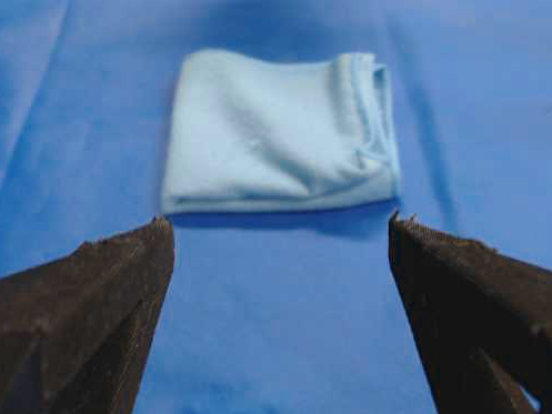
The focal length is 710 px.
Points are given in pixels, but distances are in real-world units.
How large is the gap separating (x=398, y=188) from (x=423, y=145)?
0.197ft

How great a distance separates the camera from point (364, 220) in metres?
0.418

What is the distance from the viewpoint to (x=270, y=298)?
0.378m

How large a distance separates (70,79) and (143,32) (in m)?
0.080

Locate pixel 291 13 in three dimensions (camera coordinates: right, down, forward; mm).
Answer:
(13, -160, 587)

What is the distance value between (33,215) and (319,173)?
17.3cm

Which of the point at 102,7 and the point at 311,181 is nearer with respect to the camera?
the point at 311,181

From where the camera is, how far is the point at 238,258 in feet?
1.304

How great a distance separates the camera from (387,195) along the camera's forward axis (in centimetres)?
41.8

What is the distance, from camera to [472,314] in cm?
10.9

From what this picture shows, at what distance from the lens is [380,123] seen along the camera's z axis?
0.446 meters

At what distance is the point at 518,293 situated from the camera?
99mm

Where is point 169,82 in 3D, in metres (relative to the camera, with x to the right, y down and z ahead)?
(-0.078, -0.092, 0.518)

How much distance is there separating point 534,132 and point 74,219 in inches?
11.88

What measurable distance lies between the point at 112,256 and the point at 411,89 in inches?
16.68

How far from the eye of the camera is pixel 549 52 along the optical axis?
0.542m

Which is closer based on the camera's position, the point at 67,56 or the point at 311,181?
the point at 311,181

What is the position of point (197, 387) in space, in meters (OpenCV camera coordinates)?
(-0.038, 0.088, 0.340)

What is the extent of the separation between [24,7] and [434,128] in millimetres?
364

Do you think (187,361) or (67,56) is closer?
(187,361)

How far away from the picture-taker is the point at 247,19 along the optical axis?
581 mm
